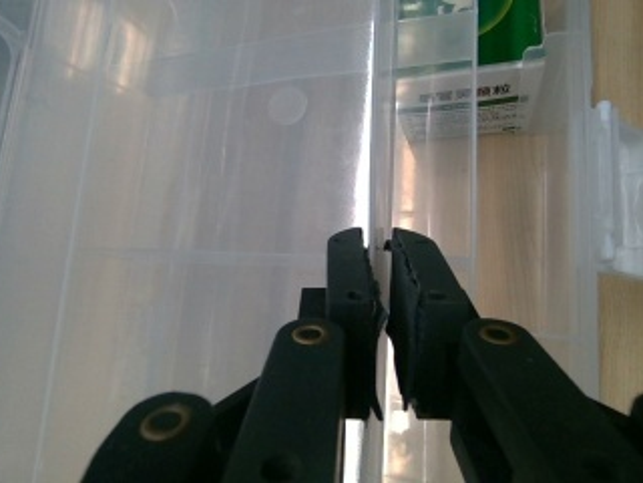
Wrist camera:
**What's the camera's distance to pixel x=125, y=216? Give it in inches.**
Approximately 9.5 in.

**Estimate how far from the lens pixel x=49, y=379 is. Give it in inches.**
Approximately 9.5 in.

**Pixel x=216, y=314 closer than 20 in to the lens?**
Yes.

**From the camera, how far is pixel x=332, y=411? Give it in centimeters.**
Approximately 6.1 cm.

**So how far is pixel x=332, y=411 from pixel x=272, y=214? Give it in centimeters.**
Approximately 15.5 cm.

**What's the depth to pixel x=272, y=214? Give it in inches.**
Approximately 8.3 in.

